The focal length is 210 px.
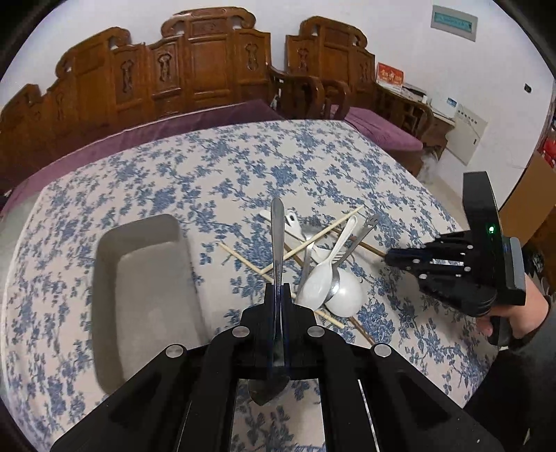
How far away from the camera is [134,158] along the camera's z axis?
0.425 meters

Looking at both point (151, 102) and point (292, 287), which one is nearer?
point (292, 287)

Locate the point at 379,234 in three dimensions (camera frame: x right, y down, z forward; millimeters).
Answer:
(170, -3, 327)

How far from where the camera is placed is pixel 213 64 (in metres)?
0.842

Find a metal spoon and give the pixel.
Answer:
[277,236]

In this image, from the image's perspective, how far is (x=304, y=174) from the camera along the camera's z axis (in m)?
0.412

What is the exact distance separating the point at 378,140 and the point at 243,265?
908 millimetres

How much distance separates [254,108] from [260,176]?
0.795 m

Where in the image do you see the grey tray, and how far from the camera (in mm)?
[108, 278], 211 mm

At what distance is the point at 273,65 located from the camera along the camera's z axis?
99.6 centimetres

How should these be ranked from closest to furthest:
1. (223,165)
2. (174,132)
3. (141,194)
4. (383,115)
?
1. (141,194)
2. (223,165)
3. (174,132)
4. (383,115)

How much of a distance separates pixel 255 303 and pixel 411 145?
1161mm

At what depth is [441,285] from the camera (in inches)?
6.04

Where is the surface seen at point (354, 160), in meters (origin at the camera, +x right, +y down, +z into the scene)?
(0.187, -0.186, 0.477)

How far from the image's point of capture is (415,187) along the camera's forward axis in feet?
1.448

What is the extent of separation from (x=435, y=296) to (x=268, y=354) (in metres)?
0.172

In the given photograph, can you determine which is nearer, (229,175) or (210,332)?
(210,332)

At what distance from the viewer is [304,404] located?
169 millimetres

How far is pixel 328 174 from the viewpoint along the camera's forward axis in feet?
1.390
